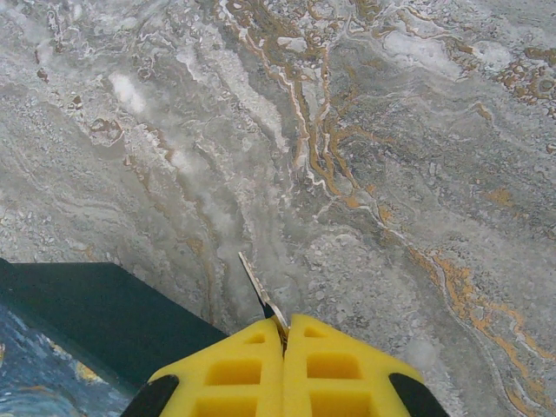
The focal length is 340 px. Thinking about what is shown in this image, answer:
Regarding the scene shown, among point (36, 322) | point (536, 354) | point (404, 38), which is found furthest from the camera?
point (404, 38)

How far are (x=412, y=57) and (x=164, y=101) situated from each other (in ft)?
0.426

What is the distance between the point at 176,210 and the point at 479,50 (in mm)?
163

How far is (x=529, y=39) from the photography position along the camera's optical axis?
0.492 feet

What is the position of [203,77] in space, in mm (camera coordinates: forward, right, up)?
(183, -41, 71)

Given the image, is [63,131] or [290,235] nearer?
[290,235]

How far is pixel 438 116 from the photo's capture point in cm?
15.4

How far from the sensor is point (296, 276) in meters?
0.157

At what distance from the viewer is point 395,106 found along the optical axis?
0.520ft

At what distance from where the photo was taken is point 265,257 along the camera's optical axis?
16.1 cm

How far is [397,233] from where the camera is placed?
0.150 meters

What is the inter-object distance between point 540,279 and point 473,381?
4.9cm

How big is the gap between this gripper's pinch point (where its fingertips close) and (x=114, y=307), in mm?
66

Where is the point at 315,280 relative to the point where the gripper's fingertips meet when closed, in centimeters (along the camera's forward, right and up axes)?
(6.1, 1.6, 0.3)

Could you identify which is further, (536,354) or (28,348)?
(536,354)

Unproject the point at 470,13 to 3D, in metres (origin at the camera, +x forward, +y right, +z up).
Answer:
(0.157, 0.090, 0.092)

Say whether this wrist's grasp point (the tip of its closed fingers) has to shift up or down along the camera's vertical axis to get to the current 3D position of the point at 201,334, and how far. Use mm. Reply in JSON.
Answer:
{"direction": "down", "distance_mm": 18}

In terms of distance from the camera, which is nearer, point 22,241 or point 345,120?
point 345,120

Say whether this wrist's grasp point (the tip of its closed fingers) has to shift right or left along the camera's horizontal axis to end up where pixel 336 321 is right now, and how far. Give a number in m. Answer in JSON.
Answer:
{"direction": "right", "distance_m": 0.024}

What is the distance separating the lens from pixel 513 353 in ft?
0.439

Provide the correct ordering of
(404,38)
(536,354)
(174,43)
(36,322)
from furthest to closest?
(174,43)
(404,38)
(536,354)
(36,322)

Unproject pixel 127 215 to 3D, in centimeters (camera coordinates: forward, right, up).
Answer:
(18.1, -8.1, -0.3)

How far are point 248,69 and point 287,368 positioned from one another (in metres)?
0.155

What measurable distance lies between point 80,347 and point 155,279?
0.086m

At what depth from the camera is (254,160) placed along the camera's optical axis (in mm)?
170

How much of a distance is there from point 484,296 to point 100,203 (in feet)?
0.633

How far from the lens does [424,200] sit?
15.0 centimetres
